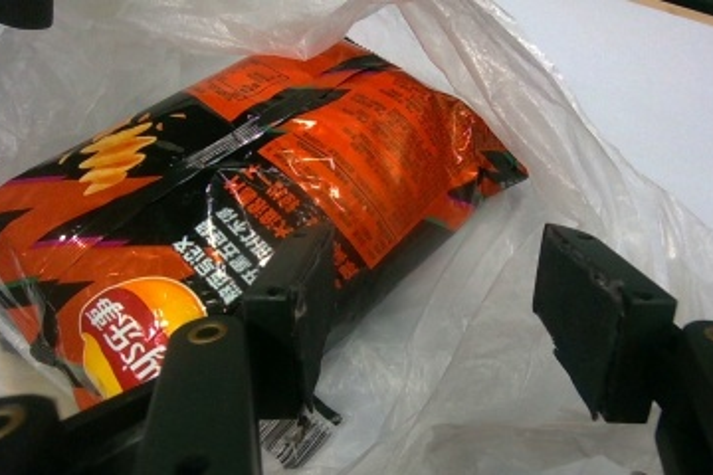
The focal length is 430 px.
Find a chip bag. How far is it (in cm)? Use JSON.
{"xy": [129, 232], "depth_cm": 14.4}
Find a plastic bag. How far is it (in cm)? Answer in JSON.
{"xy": [444, 382], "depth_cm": 17.9}
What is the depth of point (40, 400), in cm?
5.6
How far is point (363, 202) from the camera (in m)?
0.164
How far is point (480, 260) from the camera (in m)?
0.208
